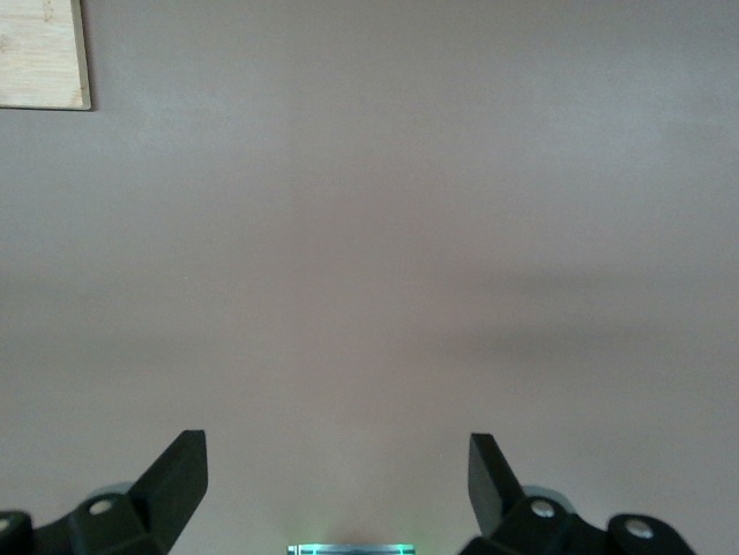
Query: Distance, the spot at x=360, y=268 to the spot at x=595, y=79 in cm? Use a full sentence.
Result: Measured in 3D, the distance from the spot at x=360, y=268 to the spot at x=595, y=79 is 36.4 centimeters.
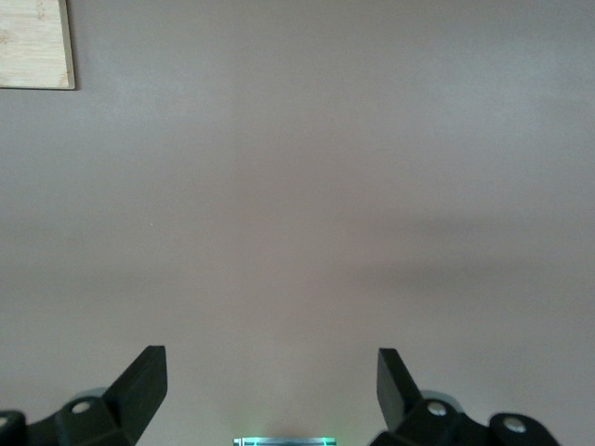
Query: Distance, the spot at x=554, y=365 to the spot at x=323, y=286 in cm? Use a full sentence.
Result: Measured in 3D, the distance from the spot at x=554, y=365 to the spot at x=323, y=286 is 45.1 centimeters.
